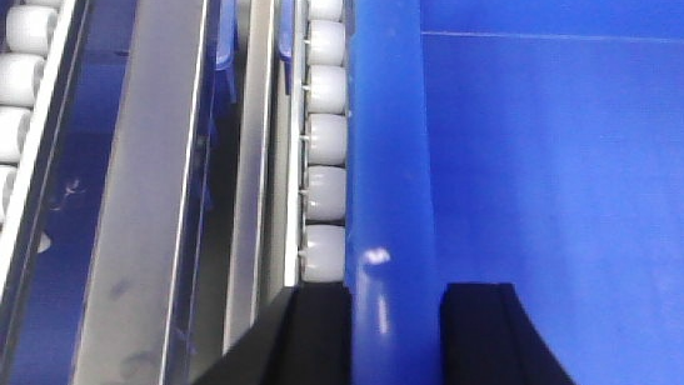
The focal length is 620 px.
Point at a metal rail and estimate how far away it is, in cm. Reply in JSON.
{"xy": [161, 188], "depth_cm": 30.0}
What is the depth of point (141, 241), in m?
0.285
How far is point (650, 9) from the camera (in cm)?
33.1
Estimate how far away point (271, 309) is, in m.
0.102
